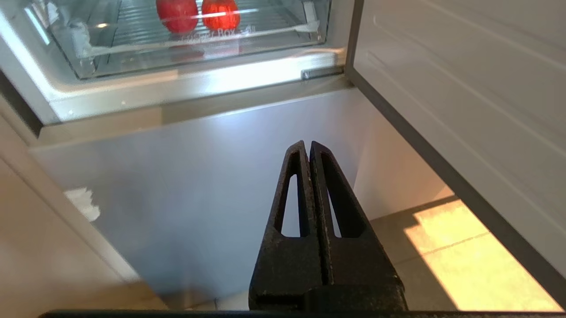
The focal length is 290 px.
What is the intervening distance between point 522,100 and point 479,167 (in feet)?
0.281

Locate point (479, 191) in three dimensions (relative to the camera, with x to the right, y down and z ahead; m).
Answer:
(0.218, 0.035, 0.314)

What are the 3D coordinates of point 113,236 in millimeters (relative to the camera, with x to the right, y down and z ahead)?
(-379, 173, 643)

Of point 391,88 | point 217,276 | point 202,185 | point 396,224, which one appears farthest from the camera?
point 396,224

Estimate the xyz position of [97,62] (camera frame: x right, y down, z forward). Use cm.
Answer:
(-32.0, -16.8, 49.5)

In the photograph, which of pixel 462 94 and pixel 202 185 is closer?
pixel 462 94

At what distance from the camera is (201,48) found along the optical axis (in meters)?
0.540

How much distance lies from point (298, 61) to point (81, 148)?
0.413 m

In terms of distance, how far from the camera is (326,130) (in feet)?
2.035

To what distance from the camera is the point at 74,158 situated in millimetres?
481

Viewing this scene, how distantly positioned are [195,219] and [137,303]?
632mm

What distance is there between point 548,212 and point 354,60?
14.33 inches

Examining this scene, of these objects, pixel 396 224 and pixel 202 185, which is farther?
pixel 396 224

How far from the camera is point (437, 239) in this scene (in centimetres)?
122.0

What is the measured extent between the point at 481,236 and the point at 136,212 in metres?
1.341

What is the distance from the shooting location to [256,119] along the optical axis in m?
0.540

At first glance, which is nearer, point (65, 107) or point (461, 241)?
point (65, 107)

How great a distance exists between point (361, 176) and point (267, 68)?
50.7 cm

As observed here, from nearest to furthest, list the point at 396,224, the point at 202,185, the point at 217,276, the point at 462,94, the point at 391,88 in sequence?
the point at 462,94 < the point at 391,88 < the point at 202,185 < the point at 217,276 < the point at 396,224

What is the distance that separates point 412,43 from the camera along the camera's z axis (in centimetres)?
36.4

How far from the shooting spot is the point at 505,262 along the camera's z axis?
3.760 ft

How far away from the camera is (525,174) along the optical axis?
261 mm

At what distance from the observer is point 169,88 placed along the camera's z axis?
1.706 ft
